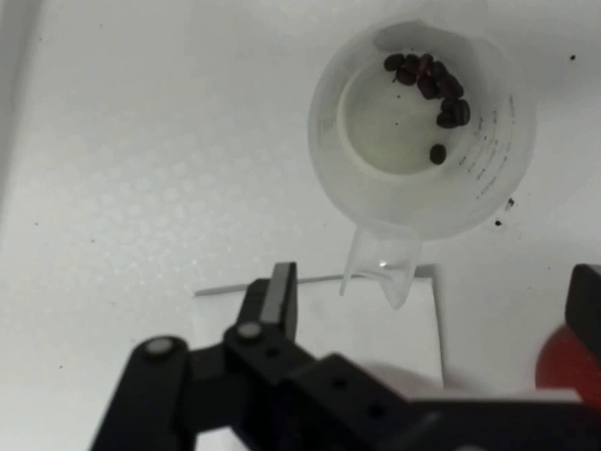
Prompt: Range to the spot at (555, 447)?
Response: Roughly 8.3 cm from the viewpoint.

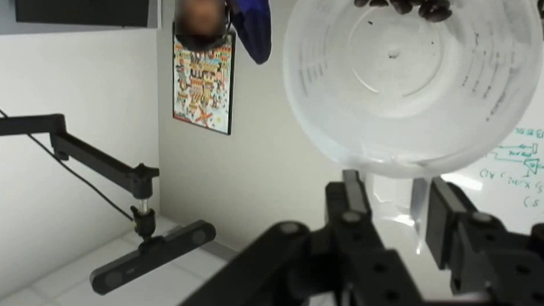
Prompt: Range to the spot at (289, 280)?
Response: Roughly 11.7 cm from the viewpoint.

